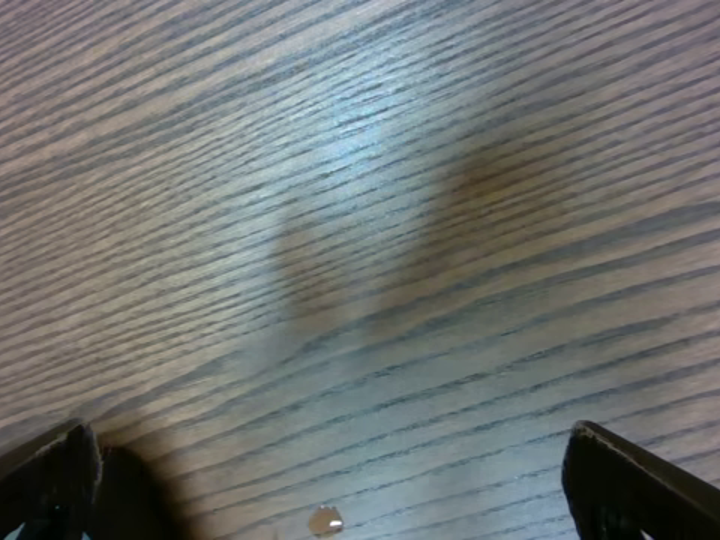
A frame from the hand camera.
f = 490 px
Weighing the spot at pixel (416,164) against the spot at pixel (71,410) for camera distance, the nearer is the spot at pixel (416,164).
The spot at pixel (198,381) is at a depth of 182mm.
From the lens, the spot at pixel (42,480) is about 75mm away.
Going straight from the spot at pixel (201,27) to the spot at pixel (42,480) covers 137mm.
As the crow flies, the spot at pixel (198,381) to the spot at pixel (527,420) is 119mm.
